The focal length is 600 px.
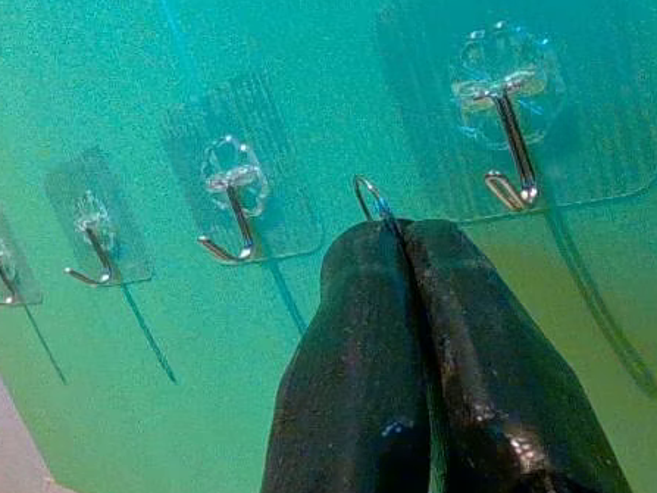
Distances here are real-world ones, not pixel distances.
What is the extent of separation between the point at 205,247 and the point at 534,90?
0.13m

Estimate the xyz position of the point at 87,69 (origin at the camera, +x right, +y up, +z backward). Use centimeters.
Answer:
(-8.4, 6.2, -20.9)

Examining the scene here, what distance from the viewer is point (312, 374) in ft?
0.22

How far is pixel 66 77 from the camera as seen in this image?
219 millimetres

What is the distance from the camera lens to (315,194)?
16.5 cm

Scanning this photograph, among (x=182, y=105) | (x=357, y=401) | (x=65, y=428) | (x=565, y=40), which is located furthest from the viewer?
(x=65, y=428)

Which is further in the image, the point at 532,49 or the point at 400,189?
the point at 400,189

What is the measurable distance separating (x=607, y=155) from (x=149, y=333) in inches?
7.78

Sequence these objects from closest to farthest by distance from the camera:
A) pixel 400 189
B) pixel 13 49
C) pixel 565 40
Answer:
1. pixel 565 40
2. pixel 400 189
3. pixel 13 49

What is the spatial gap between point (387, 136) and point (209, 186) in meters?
0.07

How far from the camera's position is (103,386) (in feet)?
1.00

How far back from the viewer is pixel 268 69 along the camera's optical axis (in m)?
0.16

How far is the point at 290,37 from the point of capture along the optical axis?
148 millimetres

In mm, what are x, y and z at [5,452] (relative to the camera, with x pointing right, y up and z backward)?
(-249, -159, -480)

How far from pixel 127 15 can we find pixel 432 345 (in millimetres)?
158

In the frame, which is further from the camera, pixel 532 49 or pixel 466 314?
pixel 532 49

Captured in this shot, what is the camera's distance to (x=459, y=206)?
138mm

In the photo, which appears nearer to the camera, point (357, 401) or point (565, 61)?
point (357, 401)

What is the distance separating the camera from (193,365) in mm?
243

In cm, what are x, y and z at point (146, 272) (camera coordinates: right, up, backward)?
(-7.1, -1.0, -23.7)

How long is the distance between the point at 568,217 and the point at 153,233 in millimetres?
152

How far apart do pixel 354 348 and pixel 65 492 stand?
42.4cm

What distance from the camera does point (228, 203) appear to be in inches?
7.47
